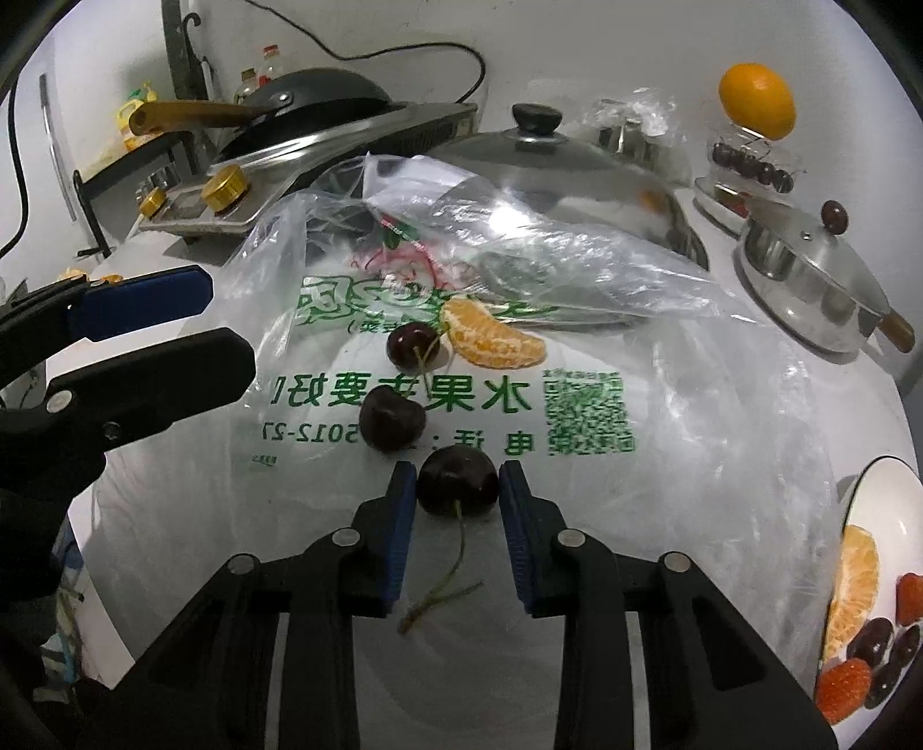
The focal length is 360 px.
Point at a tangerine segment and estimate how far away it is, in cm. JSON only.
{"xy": [479, 337], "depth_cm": 17.2}
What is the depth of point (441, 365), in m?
0.183
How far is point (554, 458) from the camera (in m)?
0.145
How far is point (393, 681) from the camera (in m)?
0.089
